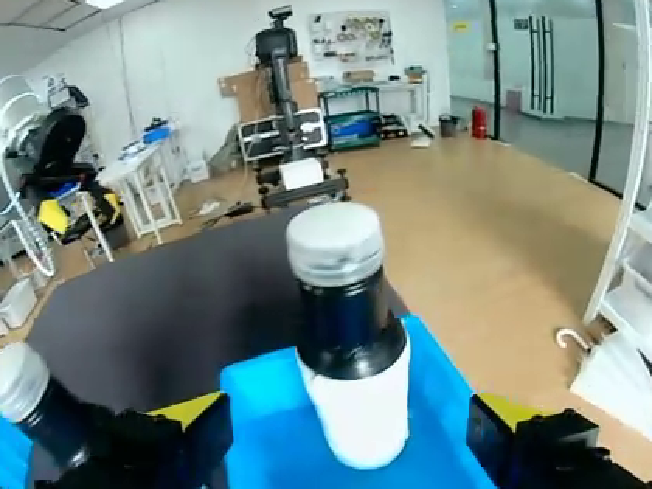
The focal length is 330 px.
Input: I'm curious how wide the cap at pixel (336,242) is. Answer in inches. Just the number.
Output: 1.5
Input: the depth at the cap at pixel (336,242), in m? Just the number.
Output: 0.124
